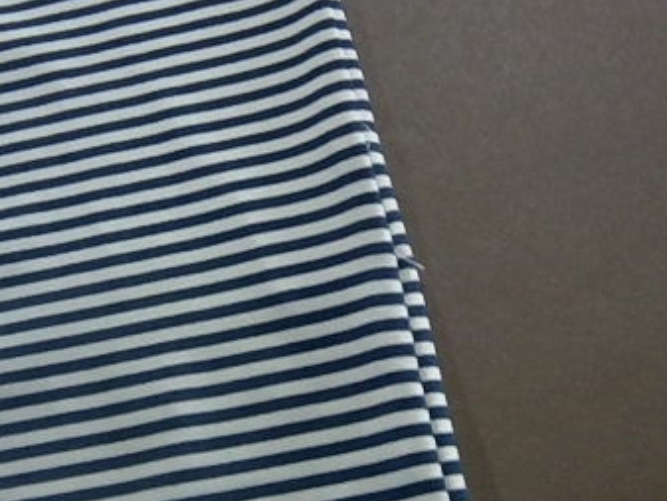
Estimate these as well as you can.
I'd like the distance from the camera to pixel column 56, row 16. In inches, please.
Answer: 10.3
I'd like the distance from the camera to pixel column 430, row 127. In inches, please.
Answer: 9.2
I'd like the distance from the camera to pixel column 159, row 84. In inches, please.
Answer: 9.8
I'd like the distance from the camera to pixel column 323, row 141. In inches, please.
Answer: 9.1
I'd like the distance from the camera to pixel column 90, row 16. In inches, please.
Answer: 10.2
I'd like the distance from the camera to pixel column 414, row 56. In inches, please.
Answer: 9.5
